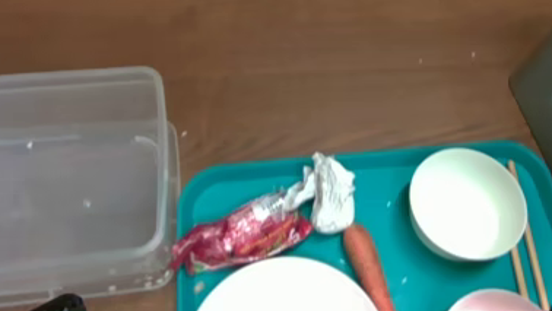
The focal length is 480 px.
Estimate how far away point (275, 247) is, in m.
0.466
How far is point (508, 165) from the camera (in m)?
0.552
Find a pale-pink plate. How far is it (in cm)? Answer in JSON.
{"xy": [494, 305], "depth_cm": 43.9}
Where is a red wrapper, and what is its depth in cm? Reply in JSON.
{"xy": [260, 231], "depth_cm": 47.3}
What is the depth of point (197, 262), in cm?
45.5
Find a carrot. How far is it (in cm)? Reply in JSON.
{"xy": [357, 240], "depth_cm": 46.9}
